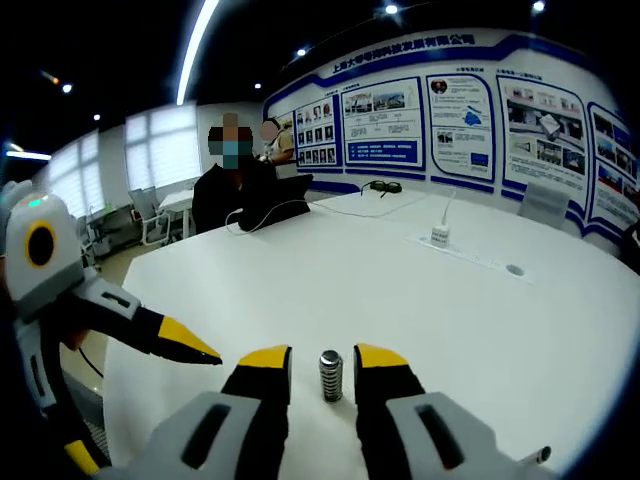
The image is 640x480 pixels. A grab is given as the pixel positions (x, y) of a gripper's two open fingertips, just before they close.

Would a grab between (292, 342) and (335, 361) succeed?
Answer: No

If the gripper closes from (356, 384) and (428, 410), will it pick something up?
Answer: No

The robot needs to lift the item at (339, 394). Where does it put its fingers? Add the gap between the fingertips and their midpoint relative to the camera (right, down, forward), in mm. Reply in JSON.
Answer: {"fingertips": [[305, 382], [357, 378]], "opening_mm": 37, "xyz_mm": [6, 96, 129]}

